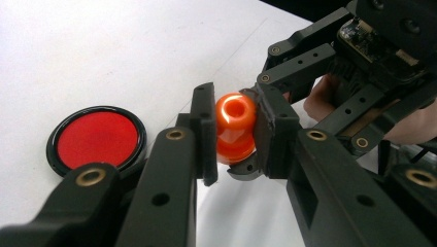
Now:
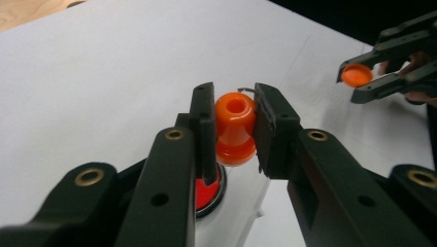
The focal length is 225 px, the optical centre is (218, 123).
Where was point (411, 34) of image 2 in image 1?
moved
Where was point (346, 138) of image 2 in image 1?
hidden
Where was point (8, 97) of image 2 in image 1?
out of view
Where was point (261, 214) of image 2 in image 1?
hidden
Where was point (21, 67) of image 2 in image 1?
out of view
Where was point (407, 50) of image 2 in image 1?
moved
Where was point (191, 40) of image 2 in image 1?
[137, 19]
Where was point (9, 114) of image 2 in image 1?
out of view
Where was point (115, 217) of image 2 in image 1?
on the gripper
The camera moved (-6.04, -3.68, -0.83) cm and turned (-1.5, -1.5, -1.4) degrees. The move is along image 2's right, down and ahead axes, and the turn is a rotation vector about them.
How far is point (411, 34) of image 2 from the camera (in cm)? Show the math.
Same point in image 1: it moved, so can't triangulate
Estimated depth: about 22.6 cm
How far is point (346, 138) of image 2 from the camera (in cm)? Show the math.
Same point in image 1: hidden, so can't triangulate
Estimated depth: about 26.0 cm
